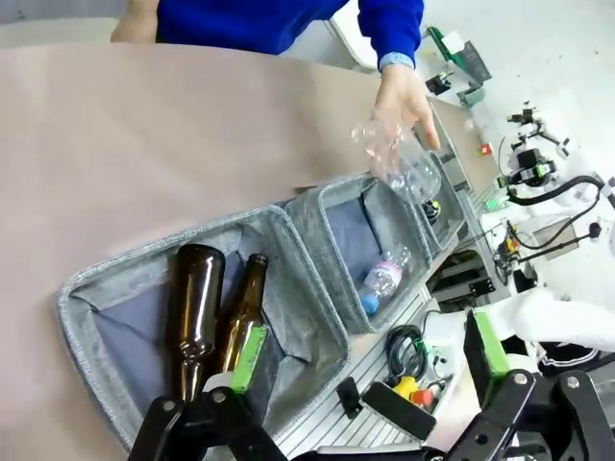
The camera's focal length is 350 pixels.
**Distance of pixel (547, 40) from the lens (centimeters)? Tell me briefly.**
Pixel (547, 40) sits 223.9 centimetres from the camera.

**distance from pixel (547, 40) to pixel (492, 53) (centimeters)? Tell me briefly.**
The estimated distance from pixel (492, 53) to pixel (547, 40) is 57.3 centimetres.

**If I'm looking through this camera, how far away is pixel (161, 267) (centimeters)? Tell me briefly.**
Along the camera's viewing axis, pixel (161, 267) is 35.9 centimetres out.

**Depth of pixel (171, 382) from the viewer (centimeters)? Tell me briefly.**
Pixel (171, 382) has a depth from the camera of 32.7 centimetres.

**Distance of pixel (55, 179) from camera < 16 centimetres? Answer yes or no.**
No.

